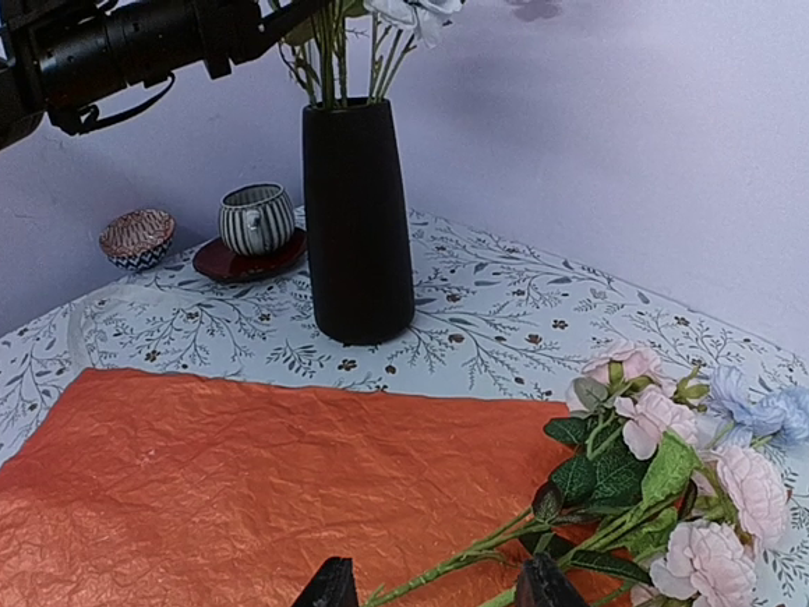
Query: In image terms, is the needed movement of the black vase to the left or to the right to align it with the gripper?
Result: right
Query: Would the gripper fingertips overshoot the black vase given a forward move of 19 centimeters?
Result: no
